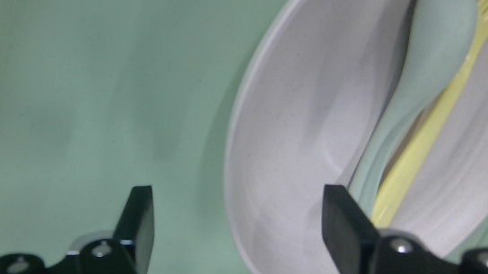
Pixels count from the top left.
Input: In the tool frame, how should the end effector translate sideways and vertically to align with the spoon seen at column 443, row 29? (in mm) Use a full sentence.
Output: To line the gripper up with the spoon seen at column 443, row 29 in its own frame, it should move 92 millimetres right and 66 millimetres up.
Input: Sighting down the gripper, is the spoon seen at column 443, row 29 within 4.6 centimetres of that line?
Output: no
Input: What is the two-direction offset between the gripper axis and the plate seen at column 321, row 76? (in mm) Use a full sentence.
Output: The in-plane displacement from the gripper axis to the plate seen at column 321, row 76 amounts to 39 millimetres right and 45 millimetres up.
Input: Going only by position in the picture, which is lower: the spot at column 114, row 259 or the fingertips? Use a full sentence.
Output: The spot at column 114, row 259 is lower in the picture.
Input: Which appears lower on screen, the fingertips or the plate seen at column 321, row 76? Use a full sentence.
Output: In the image, the fingertips appear lower than the plate seen at column 321, row 76.
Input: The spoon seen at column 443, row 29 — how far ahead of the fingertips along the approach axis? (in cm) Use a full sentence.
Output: Only counting the approach direction, the spoon seen at column 443, row 29 is forward of the fingertip plane by 4.2 centimetres.
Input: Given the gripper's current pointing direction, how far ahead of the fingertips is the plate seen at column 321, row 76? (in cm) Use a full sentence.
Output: Measured along the approach axis, the fingertips are short of the plate seen at column 321, row 76 by 4.1 centimetres.
